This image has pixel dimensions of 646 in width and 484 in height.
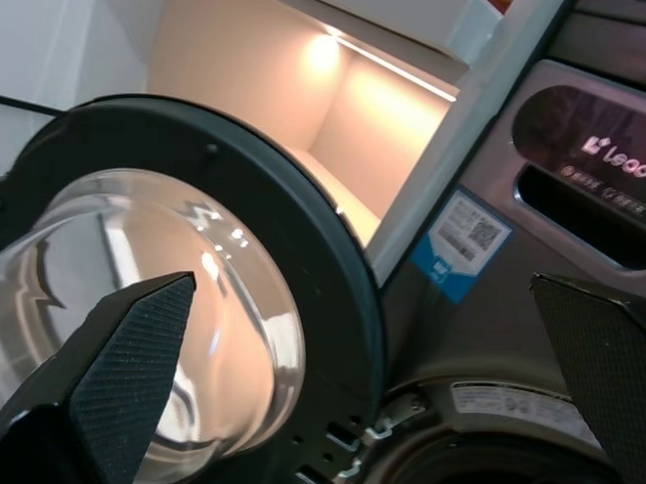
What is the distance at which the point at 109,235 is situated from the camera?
30.7cm

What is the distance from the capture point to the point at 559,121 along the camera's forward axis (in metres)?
0.264

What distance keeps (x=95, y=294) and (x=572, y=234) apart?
1.160 ft

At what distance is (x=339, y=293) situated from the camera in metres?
0.298

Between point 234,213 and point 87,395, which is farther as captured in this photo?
point 234,213

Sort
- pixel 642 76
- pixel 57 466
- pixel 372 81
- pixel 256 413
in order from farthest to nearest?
1. pixel 372 81
2. pixel 256 413
3. pixel 642 76
4. pixel 57 466

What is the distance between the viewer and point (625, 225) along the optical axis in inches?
9.36

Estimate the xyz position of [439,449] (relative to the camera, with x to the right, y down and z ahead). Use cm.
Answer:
(9.8, 17.4, 33.2)

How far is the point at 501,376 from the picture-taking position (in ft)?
0.953

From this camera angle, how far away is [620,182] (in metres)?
0.238

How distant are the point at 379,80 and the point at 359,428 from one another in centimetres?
91.4

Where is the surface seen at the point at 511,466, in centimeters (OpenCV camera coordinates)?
(13.7, 16.4, 28.9)

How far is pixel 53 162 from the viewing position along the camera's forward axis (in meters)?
0.327

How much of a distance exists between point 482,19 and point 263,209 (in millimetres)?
197

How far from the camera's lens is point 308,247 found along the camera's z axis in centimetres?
29.1

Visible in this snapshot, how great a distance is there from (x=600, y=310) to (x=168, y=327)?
0.319 feet

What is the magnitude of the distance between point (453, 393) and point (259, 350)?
0.521 feet

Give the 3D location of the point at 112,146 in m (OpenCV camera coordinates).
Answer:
(-0.162, -0.073, 0.304)

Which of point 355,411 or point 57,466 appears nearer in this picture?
point 57,466

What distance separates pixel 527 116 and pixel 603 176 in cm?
6.5

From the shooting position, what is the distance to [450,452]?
32.5 centimetres

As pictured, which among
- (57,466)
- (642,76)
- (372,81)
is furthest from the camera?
(372,81)

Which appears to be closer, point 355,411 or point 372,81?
point 355,411
